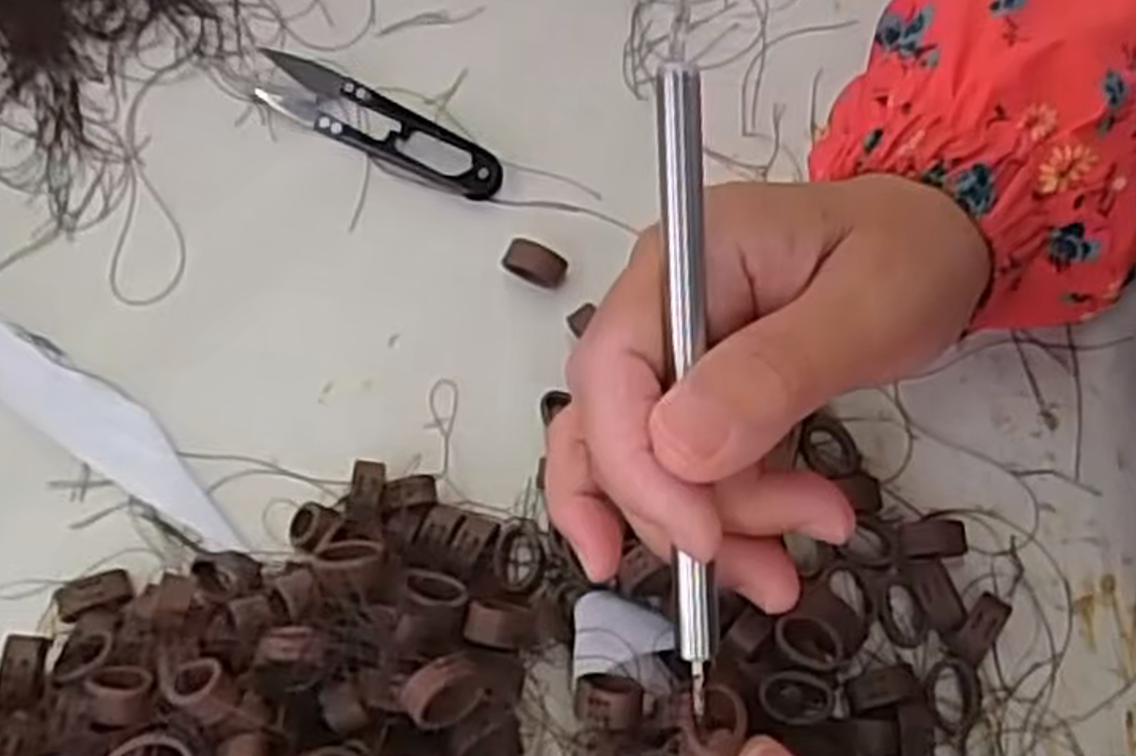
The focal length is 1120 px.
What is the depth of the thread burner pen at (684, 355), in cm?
23.3
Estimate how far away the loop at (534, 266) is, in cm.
37.6
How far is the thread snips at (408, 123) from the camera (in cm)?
40.5
